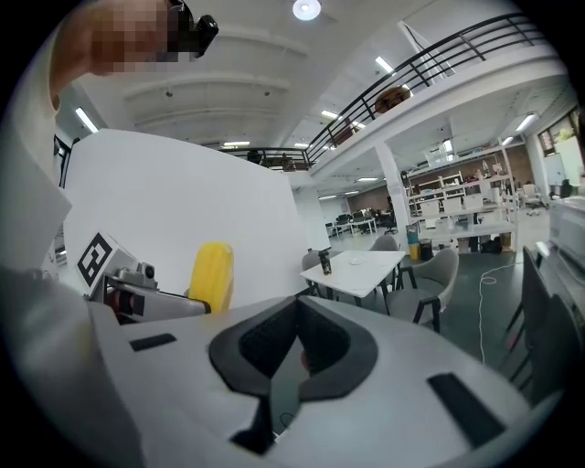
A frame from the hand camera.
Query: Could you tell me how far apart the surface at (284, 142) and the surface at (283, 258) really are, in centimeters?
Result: 560.5 centimeters
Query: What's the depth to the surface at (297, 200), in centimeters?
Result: 543.4 centimeters
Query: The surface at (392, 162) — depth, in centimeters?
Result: 222.1 centimeters
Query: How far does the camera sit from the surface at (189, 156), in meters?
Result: 1.447 meters
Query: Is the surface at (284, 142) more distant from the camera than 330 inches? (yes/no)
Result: no
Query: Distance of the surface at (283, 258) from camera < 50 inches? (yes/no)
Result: no
